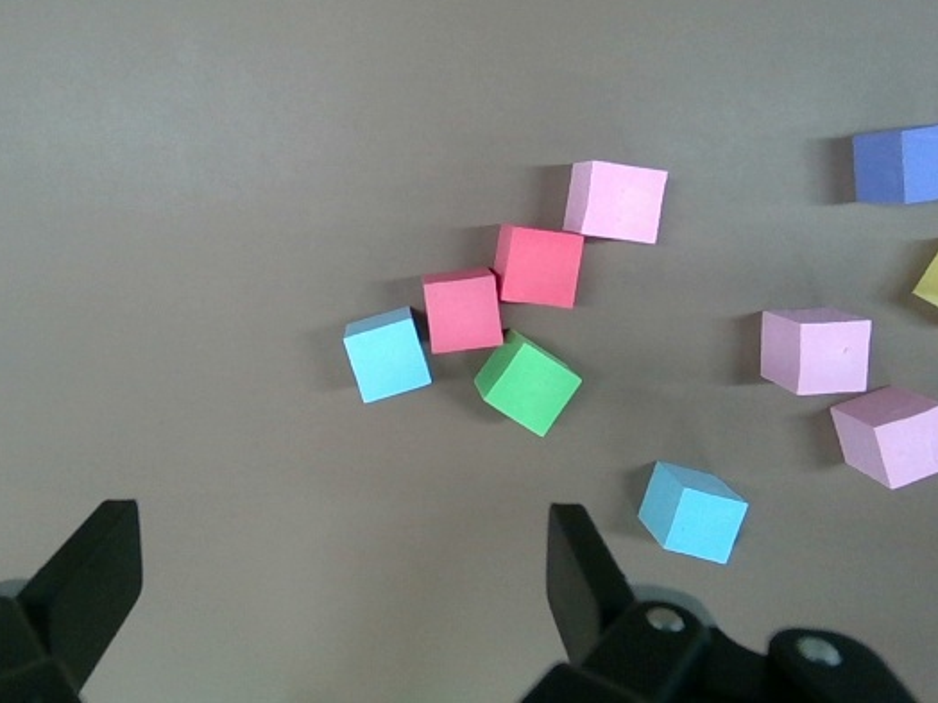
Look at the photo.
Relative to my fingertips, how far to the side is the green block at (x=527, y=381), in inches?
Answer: With respect to the gripper tips, the lateral displacement of the green block at (x=527, y=381) is 5.0 in to the right.
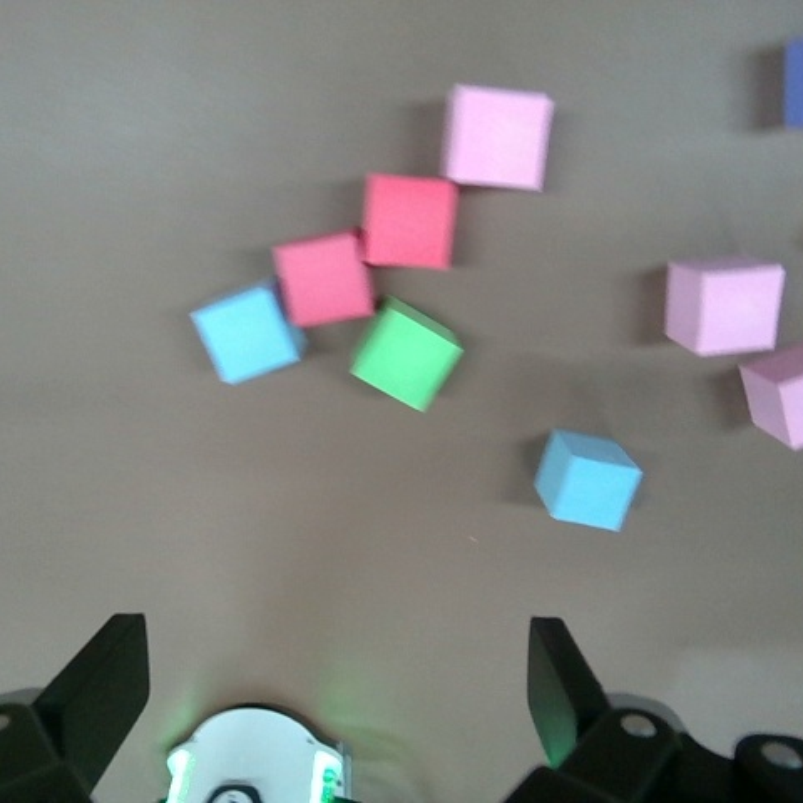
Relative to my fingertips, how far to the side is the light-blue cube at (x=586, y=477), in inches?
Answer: With respect to the gripper tips, the lateral displacement of the light-blue cube at (x=586, y=477) is 7.2 in to the right.
